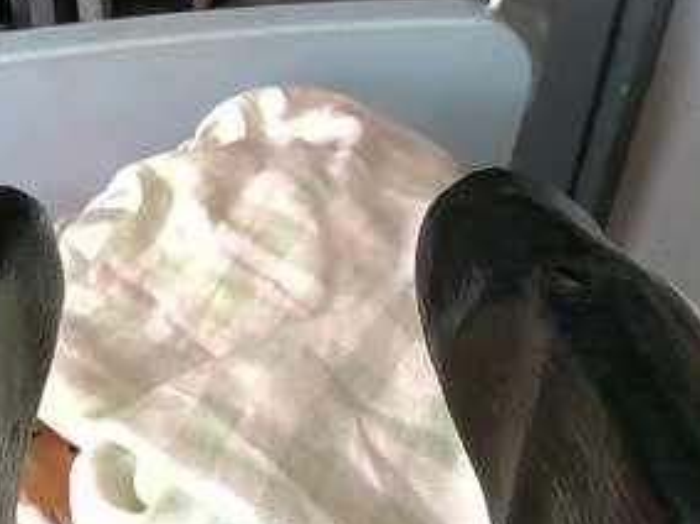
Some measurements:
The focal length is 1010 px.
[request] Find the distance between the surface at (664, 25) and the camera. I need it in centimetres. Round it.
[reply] 81 cm
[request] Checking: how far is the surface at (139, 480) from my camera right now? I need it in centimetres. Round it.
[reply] 21 cm
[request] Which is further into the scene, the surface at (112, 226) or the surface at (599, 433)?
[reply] The surface at (112, 226)
